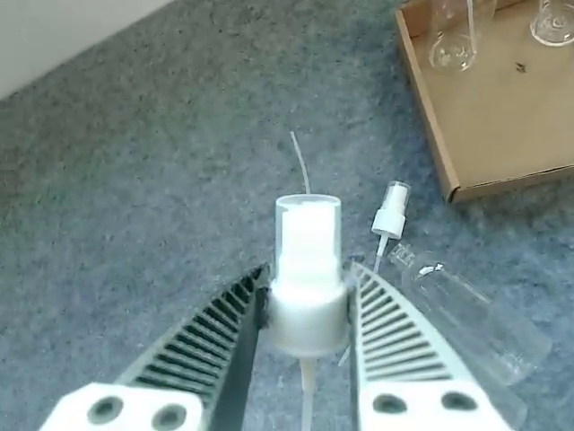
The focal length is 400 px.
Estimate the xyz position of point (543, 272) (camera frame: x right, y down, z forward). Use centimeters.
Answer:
(18.0, 4.0, 28.3)

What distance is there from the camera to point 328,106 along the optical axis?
0.354 metres

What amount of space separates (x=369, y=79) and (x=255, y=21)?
0.432 ft

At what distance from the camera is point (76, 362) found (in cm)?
37.1

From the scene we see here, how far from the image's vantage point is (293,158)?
0.353m

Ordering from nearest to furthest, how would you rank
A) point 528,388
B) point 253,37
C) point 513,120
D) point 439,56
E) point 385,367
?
point 385,367
point 528,388
point 513,120
point 439,56
point 253,37

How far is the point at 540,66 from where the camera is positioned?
31.0cm

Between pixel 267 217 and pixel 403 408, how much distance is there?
0.278 meters

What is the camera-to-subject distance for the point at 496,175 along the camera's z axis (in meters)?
0.302

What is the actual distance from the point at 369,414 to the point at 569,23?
14.28 inches

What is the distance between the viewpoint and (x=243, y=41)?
0.392 meters

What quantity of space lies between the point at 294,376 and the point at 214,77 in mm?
280

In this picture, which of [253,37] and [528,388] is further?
[253,37]

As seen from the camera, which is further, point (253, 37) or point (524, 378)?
point (253, 37)

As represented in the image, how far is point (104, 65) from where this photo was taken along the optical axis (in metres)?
0.435

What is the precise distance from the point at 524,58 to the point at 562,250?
0.491 feet

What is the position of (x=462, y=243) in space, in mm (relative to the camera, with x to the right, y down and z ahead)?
(131, 22, 302)

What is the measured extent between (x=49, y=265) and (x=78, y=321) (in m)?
0.067

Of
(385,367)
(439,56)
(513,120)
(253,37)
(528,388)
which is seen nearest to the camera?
(385,367)

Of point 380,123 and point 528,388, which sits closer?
point 528,388

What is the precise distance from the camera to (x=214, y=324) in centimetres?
10.2

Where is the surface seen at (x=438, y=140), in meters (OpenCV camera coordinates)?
(0.105, -0.051, 0.281)

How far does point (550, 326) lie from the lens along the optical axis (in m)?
0.276
